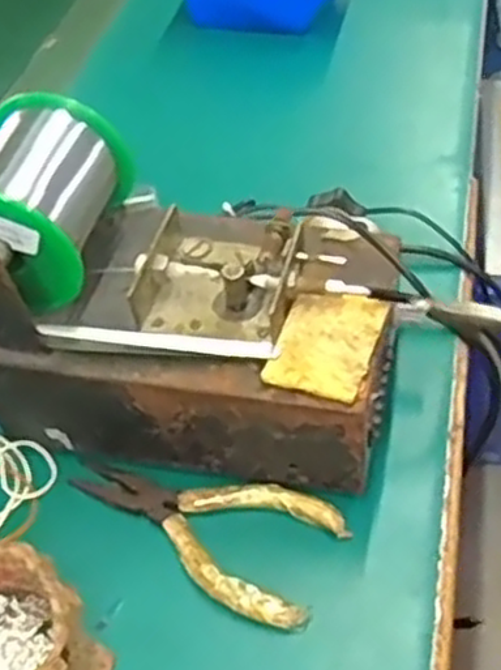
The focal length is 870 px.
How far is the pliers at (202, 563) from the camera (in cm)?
39.4
